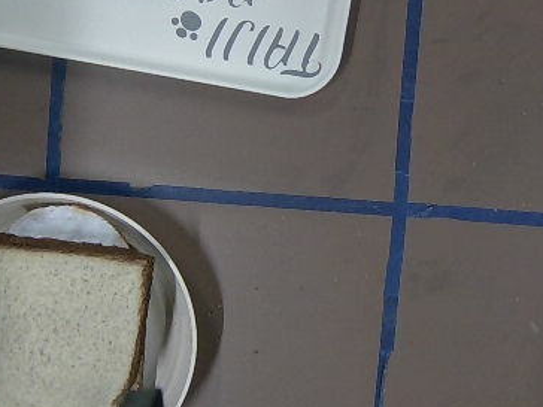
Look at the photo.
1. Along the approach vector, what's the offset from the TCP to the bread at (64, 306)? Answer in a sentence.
Along where the gripper points, the separation between its tips and the bread at (64, 306) is 11.0 in.
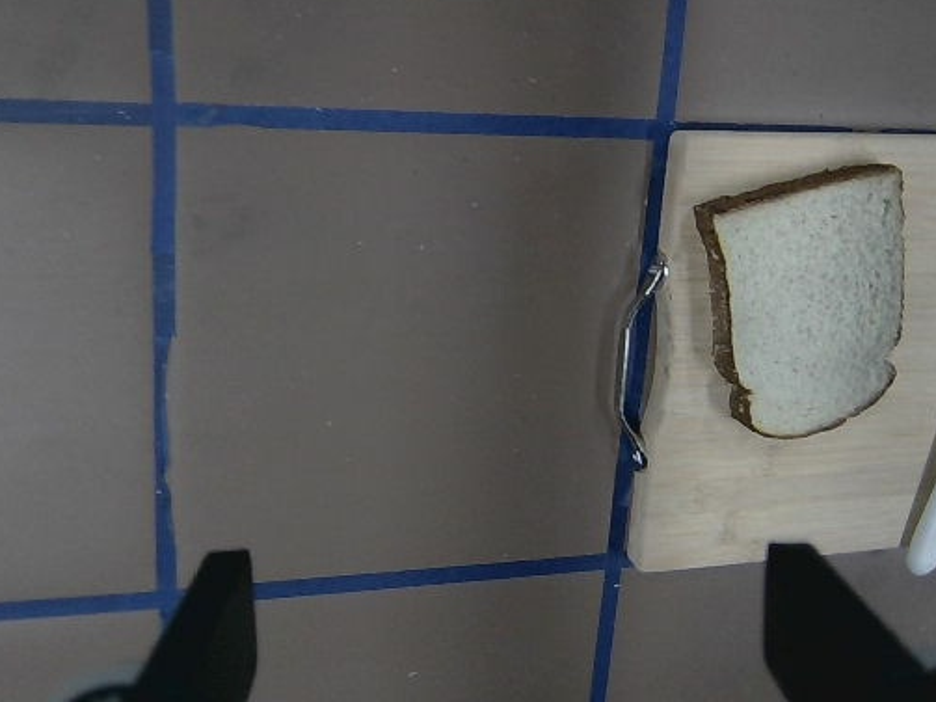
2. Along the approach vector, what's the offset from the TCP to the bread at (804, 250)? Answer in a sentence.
Along where the gripper points, the separation between its tips and the bread at (804, 250) is 10.7 in.
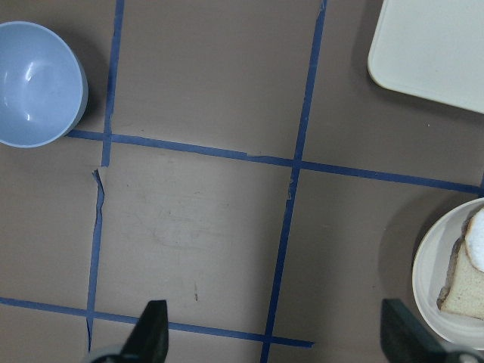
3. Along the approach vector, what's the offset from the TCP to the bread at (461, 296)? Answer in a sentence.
Along where the gripper points, the separation between its tips and the bread at (461, 296) is 10.7 in.
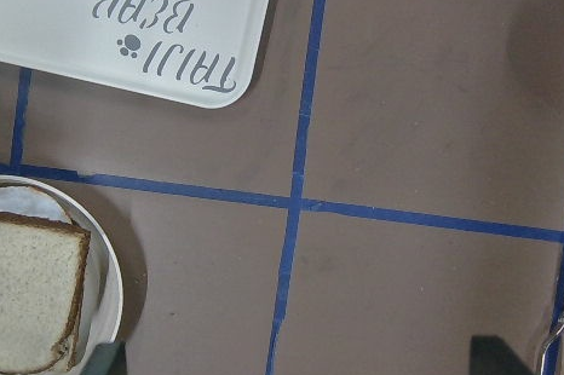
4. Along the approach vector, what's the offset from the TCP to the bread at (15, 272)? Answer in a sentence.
Along where the gripper points, the separation between its tips and the bread at (15, 272) is 11.1 in.
